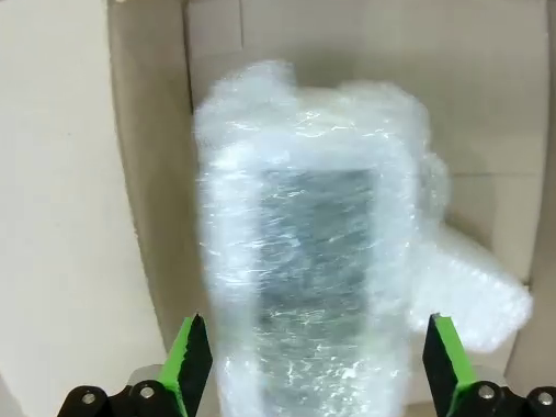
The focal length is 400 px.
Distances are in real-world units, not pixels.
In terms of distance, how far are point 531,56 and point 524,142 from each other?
6.1cm

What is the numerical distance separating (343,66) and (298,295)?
6.44 inches

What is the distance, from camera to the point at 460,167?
0.818 ft

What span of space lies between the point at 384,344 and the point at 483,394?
40 millimetres

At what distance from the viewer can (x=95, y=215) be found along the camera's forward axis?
0.160m

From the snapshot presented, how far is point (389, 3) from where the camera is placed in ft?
0.715

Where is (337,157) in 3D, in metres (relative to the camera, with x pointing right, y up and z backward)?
(0.017, 0.014, -0.111)

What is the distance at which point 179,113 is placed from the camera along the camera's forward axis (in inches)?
8.80

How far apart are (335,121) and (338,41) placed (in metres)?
0.141

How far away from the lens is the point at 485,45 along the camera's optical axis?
220mm

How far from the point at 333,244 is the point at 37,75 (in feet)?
0.448

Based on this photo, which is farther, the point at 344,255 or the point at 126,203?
the point at 126,203

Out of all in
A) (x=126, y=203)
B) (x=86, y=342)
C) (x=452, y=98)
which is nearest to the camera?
(x=126, y=203)

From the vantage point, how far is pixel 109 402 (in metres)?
0.098

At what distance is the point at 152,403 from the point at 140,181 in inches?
3.96

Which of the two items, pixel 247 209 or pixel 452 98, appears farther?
pixel 452 98

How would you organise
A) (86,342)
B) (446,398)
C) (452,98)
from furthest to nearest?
(452,98) → (86,342) → (446,398)

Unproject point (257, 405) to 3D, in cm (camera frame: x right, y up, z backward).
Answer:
(-0.8, -7.4, -13.7)

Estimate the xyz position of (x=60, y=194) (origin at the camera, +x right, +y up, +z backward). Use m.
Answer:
(-0.095, 0.006, -0.156)

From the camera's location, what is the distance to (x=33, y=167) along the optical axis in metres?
0.152

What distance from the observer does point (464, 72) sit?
22.8 centimetres

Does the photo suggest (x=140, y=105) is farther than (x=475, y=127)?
No

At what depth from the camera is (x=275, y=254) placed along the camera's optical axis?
0.120m
